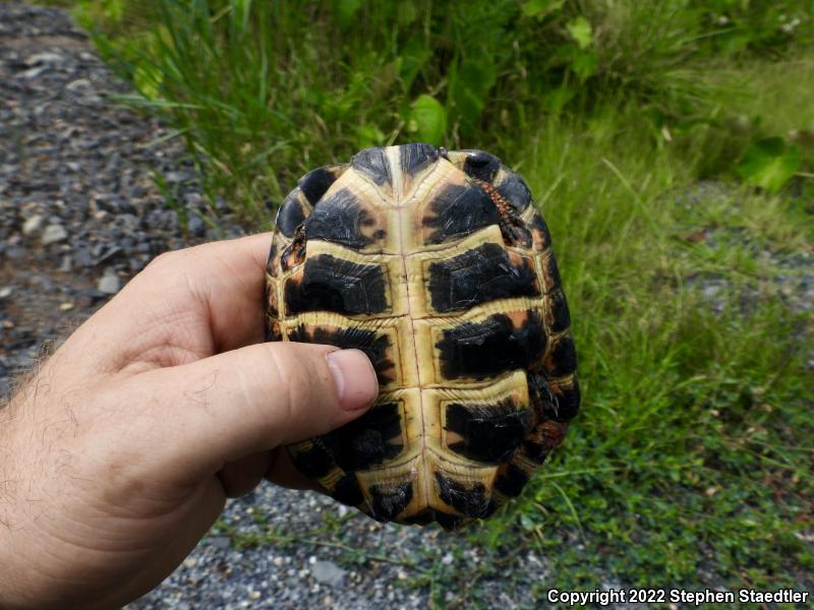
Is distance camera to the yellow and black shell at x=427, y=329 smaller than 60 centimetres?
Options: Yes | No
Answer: Yes
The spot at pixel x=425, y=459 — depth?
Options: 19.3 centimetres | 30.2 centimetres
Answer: 30.2 centimetres
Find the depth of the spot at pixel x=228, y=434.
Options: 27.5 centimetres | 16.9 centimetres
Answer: 27.5 centimetres
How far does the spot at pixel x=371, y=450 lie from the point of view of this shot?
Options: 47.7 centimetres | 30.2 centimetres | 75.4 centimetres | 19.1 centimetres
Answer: 30.2 centimetres
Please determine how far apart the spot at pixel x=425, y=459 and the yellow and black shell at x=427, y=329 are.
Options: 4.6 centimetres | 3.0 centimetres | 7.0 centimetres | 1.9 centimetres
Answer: 4.6 centimetres
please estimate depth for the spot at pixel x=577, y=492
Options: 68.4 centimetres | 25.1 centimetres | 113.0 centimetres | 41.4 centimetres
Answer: 41.4 centimetres
